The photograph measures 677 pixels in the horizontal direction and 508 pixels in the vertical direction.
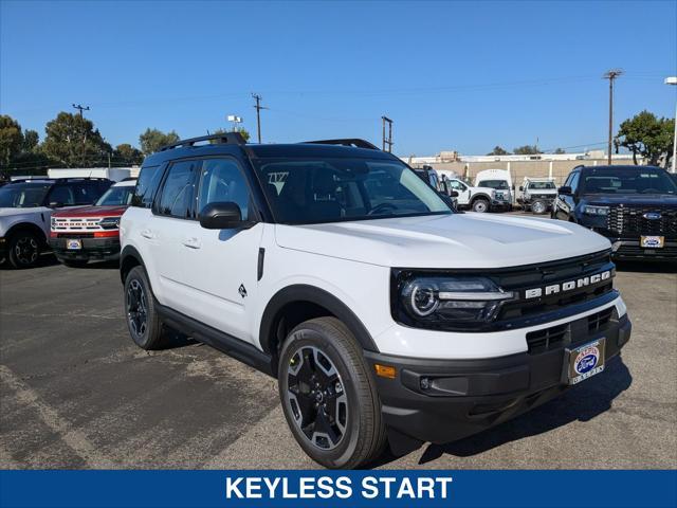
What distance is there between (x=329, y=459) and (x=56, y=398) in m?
2.47

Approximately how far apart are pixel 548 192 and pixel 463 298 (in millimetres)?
27082

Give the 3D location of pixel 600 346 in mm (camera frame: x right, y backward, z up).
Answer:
(1379, -2779, -488)

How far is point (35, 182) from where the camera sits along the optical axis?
40.4 ft

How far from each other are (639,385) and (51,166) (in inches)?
3199

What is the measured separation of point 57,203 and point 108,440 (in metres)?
10.2

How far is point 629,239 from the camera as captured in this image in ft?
25.6

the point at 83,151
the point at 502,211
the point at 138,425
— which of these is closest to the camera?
the point at 138,425

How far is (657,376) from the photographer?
418 centimetres

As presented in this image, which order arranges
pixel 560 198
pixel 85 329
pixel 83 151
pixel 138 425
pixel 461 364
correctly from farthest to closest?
pixel 83 151 → pixel 560 198 → pixel 85 329 → pixel 138 425 → pixel 461 364

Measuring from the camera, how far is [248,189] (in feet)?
11.5

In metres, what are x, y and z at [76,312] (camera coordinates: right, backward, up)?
(-3.42, -6.90, -0.77)

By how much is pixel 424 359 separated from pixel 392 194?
73.5 inches

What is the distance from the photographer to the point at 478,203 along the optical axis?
27.7 metres

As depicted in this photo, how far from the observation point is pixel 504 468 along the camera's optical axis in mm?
2904

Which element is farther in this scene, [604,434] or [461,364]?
[604,434]

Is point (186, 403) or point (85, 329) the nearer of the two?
point (186, 403)

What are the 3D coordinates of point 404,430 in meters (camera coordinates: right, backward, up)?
(0.31, -2.47, -0.83)

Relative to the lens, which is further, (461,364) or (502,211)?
(502,211)

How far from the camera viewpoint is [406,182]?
13.9 ft

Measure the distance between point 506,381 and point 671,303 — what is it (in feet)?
17.8

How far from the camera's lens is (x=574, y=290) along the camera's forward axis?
2.75m

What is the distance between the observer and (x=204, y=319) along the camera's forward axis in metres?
3.93
